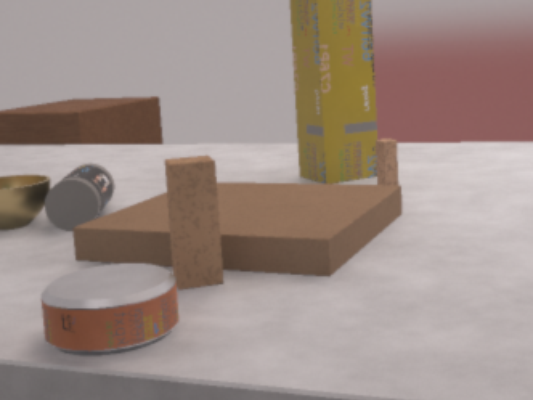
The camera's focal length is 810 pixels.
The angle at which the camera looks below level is 12°.
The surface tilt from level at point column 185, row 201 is 90°.
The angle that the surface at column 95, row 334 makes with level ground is 90°.
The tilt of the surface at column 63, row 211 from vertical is 0°.
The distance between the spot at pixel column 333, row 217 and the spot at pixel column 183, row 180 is 14.8 centimetres.
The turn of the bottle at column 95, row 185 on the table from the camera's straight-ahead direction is 1°.
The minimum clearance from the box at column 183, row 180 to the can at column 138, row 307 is 4.4 centimetres.
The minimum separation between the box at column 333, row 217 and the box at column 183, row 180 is 0.9 centimetres.
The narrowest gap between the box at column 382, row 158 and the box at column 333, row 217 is 10.3 centimetres.
